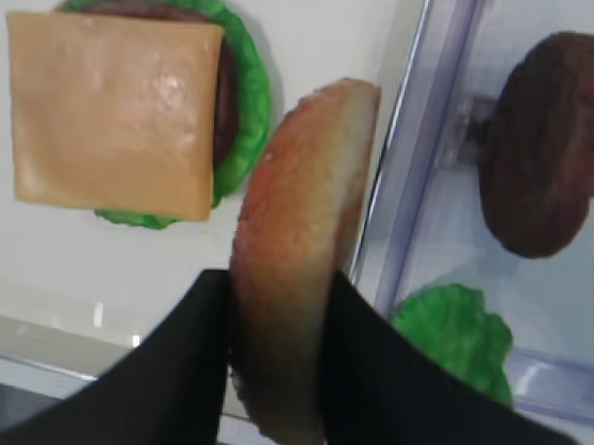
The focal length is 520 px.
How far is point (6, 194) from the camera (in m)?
0.289
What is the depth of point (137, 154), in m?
0.218
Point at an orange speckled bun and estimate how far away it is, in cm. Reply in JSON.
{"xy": [298, 219], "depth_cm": 9.9}
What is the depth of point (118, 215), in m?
0.250
